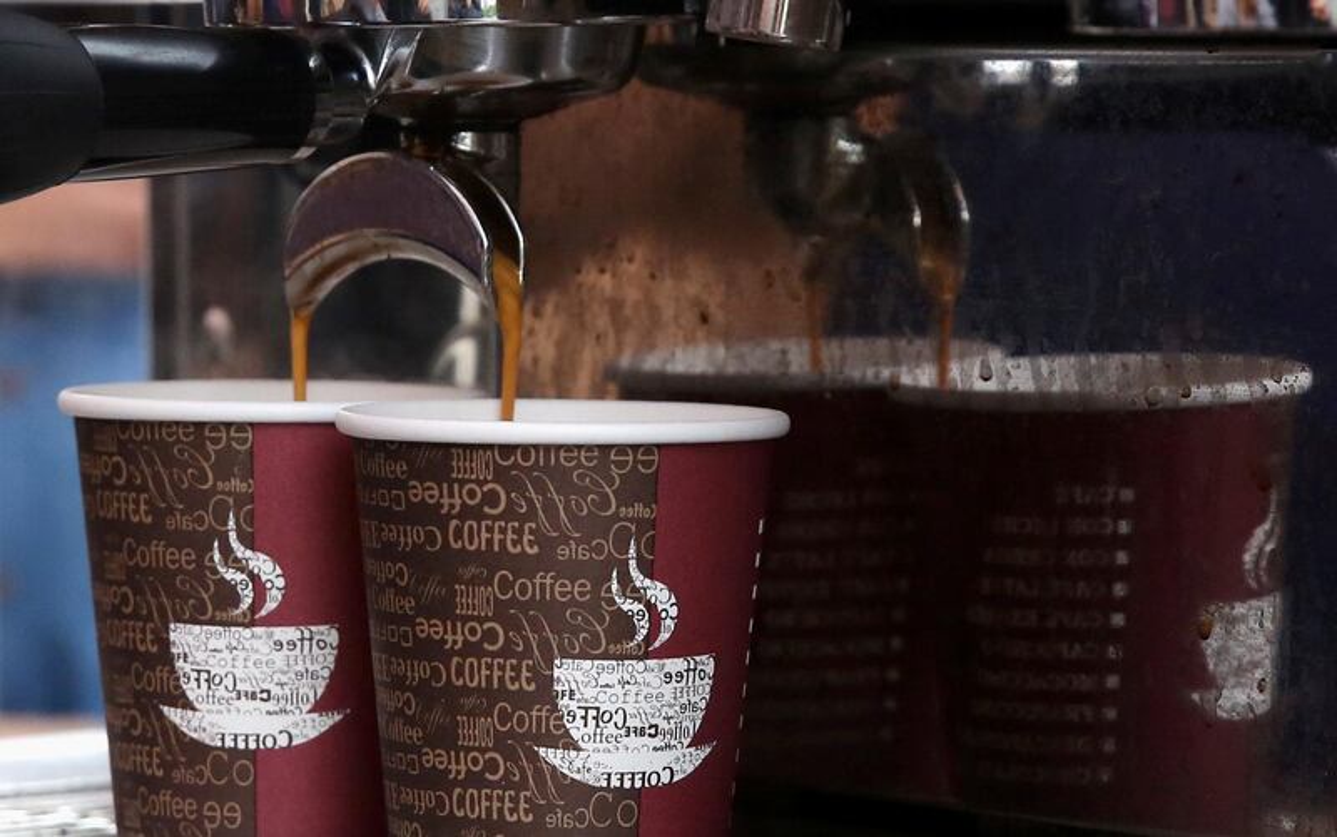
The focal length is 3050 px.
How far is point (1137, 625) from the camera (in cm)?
56.2
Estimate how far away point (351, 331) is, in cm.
74.3
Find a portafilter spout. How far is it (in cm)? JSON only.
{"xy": [408, 233], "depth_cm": 57.2}
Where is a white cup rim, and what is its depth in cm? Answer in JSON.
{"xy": [560, 421], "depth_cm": 56.3}
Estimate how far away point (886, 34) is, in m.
0.598
